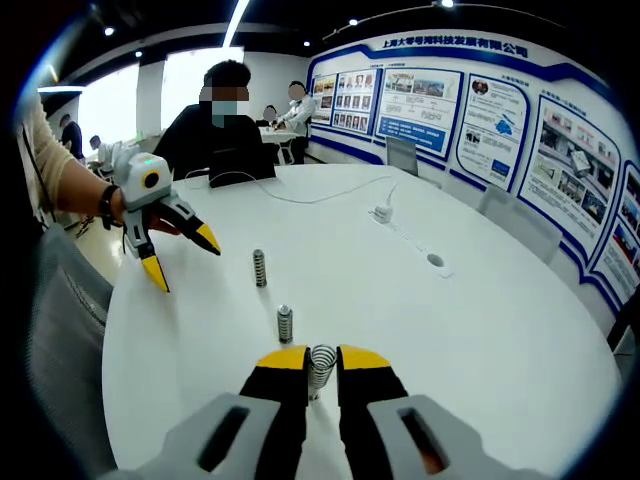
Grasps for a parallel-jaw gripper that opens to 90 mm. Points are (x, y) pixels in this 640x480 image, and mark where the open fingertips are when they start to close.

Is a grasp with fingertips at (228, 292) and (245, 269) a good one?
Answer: No

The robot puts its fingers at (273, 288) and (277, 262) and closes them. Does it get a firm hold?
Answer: No

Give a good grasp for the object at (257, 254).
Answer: [[251, 281], [267, 260]]

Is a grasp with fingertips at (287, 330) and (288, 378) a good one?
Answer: No

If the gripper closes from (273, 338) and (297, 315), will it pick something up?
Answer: Yes

